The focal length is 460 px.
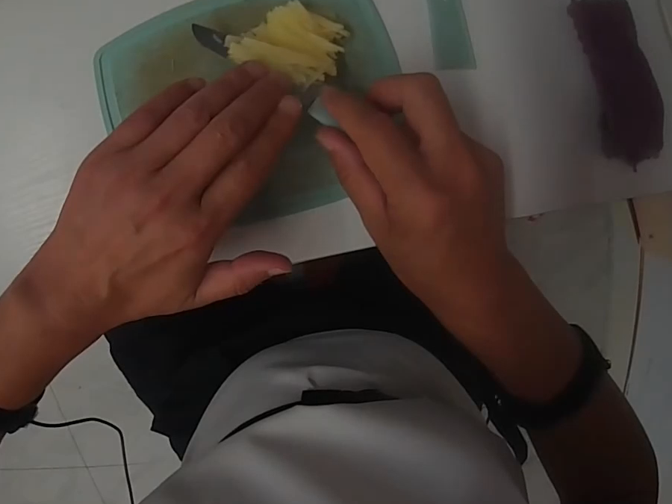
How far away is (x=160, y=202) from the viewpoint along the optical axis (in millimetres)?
200

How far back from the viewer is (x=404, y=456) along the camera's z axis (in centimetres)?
24.6

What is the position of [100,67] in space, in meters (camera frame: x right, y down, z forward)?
(-0.143, -0.125, 0.253)

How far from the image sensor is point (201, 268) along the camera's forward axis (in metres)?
0.227

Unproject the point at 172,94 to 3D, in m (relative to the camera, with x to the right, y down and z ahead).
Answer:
(-0.078, -0.082, 0.212)

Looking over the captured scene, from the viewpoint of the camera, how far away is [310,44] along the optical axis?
0.251m

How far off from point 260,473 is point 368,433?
0.070m

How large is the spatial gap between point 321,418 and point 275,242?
116 mm

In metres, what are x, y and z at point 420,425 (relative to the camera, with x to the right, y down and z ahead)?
(0.057, 0.106, 0.273)

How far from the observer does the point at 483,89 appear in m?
0.288

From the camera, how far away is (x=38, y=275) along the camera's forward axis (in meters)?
0.202

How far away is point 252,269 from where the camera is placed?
23.0cm

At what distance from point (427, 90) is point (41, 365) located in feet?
0.808

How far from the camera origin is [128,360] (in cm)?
49.3

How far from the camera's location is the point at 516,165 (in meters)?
0.304
